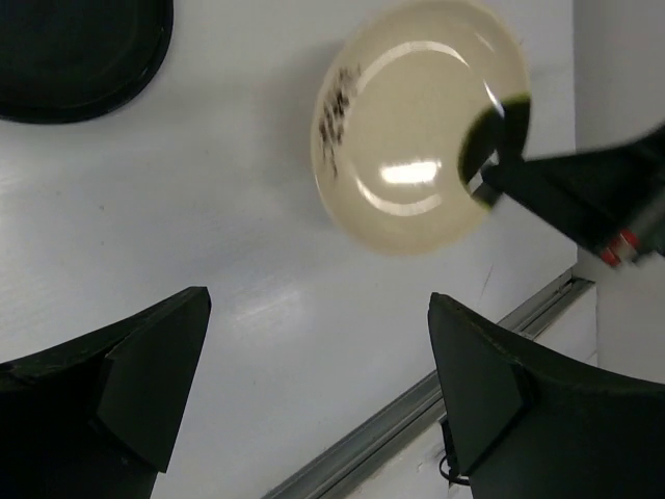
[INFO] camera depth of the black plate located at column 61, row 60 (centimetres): 22.5
